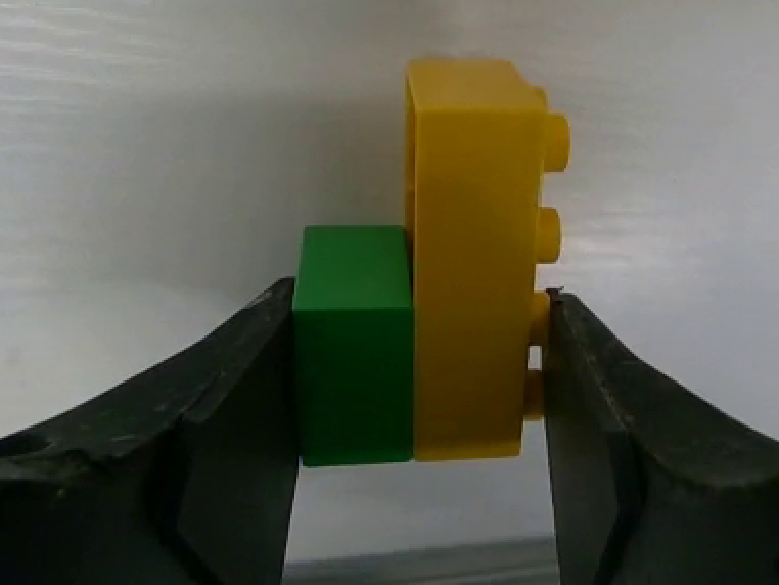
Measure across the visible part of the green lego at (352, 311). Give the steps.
Physical span ≈ 4.4 cm
Edge pixels: (352, 226), (352, 463)
Span in pixels = 463 - 226 = 237 px
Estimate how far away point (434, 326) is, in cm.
12.9
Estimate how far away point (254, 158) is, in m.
0.157
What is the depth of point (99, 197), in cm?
15.2
